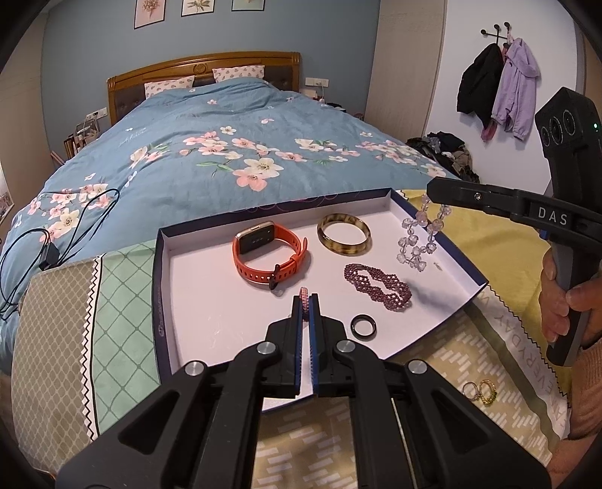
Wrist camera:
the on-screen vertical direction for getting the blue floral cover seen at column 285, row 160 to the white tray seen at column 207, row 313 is down
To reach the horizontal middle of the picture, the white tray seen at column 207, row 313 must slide right.
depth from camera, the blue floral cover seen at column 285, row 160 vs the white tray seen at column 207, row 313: farther
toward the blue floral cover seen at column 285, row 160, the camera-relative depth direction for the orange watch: farther
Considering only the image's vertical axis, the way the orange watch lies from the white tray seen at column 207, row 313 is up.
